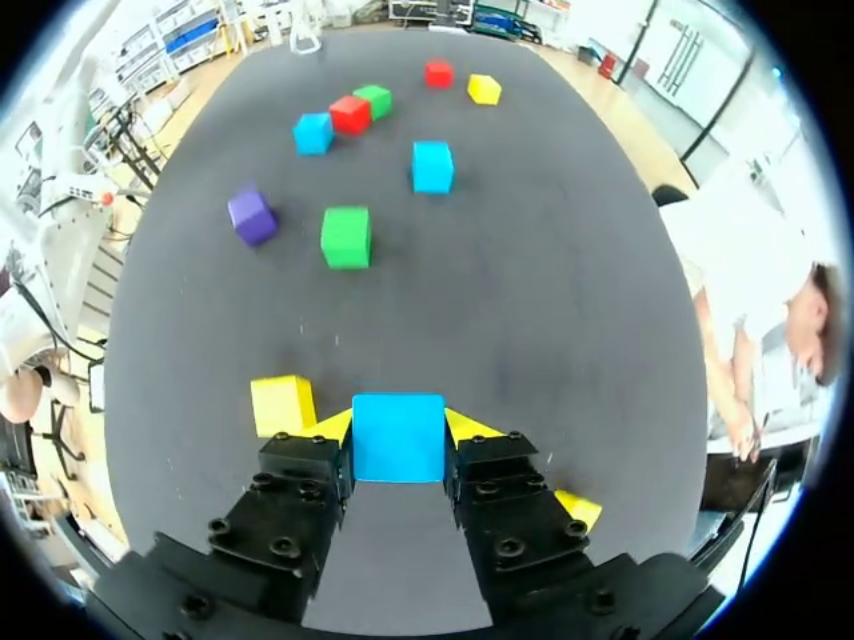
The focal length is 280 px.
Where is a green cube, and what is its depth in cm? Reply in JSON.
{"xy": [346, 234], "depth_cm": 17.6}
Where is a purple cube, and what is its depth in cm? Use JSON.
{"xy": [250, 212], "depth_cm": 17.9}
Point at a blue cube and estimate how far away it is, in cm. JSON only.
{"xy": [396, 443], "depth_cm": 8.0}
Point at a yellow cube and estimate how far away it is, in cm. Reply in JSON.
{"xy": [283, 403], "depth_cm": 14.1}
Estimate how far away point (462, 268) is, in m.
0.205
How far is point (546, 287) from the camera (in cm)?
20.5
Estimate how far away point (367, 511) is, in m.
0.149
